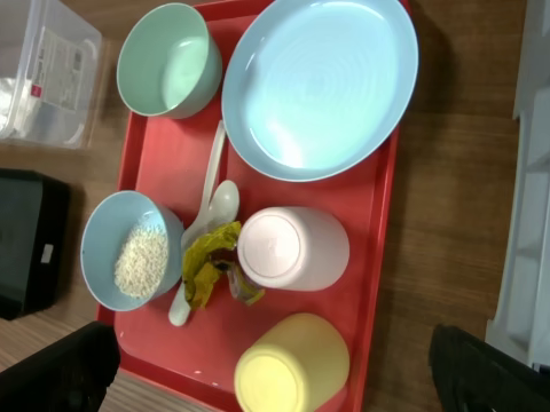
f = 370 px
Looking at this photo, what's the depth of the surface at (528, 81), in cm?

Depth: 25.6 centimetres.

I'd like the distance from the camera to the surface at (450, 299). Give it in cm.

I'd estimate 28.8 centimetres.

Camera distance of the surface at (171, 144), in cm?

Close to 42.0 centimetres.

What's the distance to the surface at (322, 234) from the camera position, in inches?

It's about 10.9 inches away.

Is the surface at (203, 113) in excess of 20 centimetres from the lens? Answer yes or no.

Yes

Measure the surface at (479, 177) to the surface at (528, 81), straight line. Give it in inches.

roughly 2.9 inches

